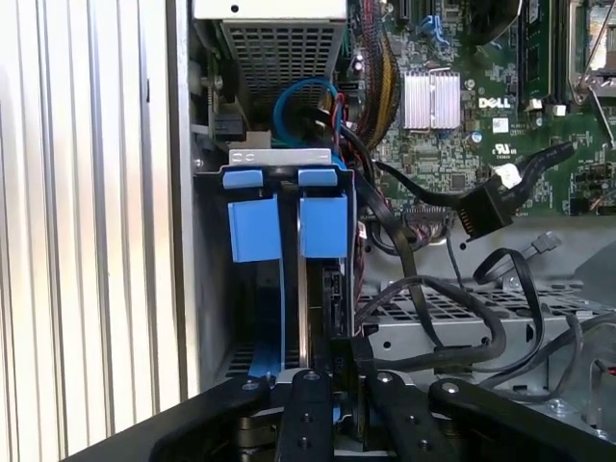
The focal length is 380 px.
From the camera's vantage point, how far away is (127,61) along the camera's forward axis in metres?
0.311

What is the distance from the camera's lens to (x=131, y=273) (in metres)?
0.318

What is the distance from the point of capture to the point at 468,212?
124mm

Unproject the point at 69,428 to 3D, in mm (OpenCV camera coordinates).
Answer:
(-204, 165, 321)

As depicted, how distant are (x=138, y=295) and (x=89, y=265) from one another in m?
0.047

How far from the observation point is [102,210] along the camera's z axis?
31.4cm

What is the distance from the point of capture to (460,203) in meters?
0.126

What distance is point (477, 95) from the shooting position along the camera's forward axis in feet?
0.992

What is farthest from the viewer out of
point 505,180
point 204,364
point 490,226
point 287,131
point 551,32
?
point 551,32

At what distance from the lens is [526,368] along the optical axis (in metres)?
0.217

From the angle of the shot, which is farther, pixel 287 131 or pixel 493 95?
pixel 493 95

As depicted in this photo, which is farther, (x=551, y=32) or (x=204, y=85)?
(x=551, y=32)

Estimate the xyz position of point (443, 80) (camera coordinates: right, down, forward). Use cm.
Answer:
(10.4, -12.0, 29.2)

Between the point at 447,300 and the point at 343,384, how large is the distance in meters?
0.178

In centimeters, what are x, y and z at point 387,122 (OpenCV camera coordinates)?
(4.8, -6.9, 23.1)

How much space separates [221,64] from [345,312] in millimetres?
134

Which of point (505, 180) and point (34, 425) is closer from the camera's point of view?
point (505, 180)

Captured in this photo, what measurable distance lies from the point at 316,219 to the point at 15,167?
28.5 cm

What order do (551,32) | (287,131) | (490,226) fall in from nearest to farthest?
1. (490,226)
2. (287,131)
3. (551,32)

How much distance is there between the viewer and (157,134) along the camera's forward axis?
1.034 ft

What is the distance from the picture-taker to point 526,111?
0.305 meters

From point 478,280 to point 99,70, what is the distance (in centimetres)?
35.0

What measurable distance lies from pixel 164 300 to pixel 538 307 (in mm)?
278
